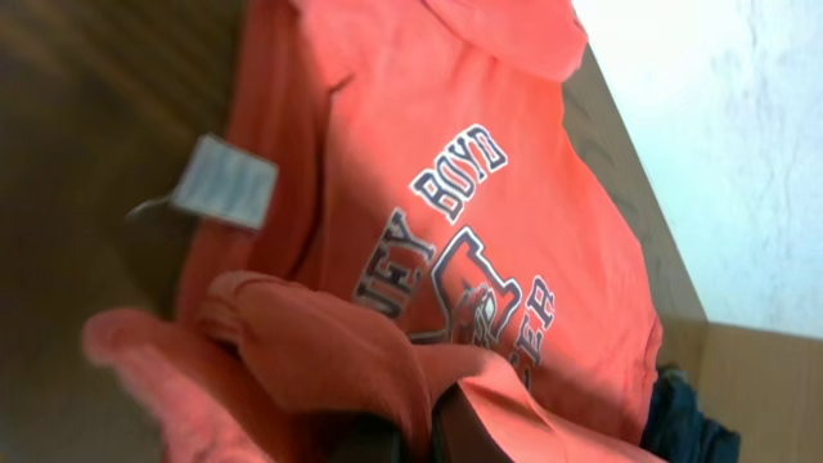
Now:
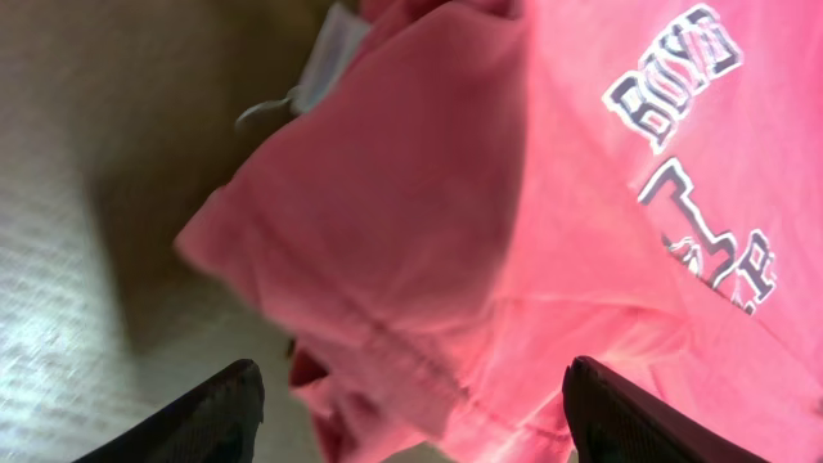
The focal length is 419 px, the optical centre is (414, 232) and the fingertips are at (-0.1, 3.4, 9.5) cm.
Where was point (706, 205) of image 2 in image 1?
[495, 259]
